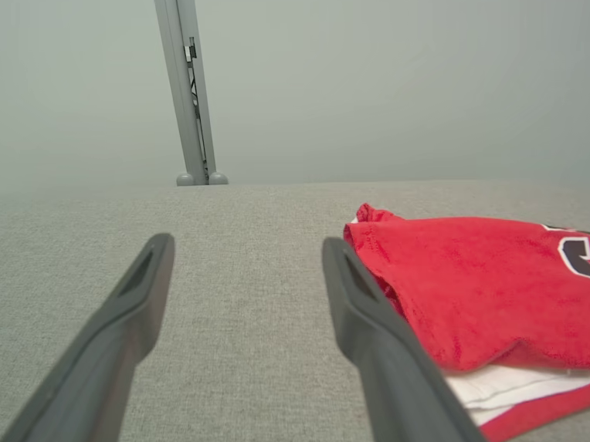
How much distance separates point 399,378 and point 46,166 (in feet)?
2.968

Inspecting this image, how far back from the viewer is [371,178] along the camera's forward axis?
0.772 meters

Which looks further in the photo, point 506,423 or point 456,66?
point 456,66

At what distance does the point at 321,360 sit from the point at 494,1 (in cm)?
62.5

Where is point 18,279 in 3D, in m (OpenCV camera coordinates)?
(-0.242, 0.051, 0.300)

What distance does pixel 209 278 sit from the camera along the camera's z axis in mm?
301

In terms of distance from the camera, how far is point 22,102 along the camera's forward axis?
686 millimetres

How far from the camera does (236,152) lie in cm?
74.7

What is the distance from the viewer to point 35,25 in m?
0.611

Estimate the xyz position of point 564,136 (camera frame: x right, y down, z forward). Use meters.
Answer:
(0.478, -0.151, 0.717)

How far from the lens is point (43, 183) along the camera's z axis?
30.96 inches

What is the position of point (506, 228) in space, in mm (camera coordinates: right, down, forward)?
(156, 6, 298)

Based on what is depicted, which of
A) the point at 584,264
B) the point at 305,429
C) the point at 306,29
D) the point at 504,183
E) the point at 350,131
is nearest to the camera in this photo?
the point at 305,429

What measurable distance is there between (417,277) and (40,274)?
12.24 inches

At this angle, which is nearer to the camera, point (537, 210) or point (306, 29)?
point (537, 210)

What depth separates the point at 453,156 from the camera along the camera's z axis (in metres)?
0.742

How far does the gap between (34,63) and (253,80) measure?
41.4 cm

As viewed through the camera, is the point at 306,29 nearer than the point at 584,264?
No

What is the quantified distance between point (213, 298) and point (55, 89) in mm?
639

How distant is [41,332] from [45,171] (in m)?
0.665

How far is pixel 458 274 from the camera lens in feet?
0.886

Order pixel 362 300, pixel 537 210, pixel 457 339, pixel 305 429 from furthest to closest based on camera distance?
pixel 537 210 → pixel 457 339 → pixel 305 429 → pixel 362 300

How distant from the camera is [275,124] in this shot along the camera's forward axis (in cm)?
71.4
